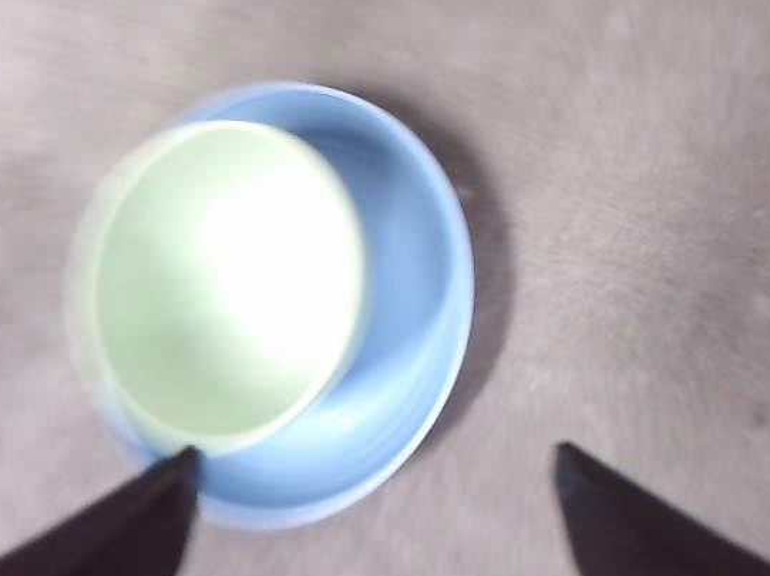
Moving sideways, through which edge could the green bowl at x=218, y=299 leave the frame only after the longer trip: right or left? right
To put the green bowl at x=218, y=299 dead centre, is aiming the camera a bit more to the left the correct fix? yes
